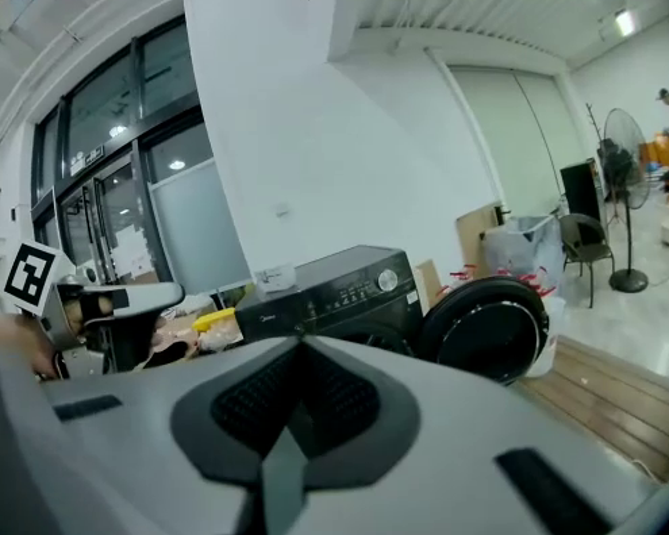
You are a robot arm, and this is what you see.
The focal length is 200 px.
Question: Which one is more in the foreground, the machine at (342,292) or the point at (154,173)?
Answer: The machine at (342,292).

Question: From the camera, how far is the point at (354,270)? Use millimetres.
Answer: ~627 millimetres.

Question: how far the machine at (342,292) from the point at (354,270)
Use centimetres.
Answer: ~7.5 centimetres.

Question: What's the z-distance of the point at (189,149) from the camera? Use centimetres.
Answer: ~148.6 centimetres.

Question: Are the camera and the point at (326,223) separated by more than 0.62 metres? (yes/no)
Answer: Yes.

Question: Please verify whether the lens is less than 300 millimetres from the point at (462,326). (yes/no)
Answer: No.

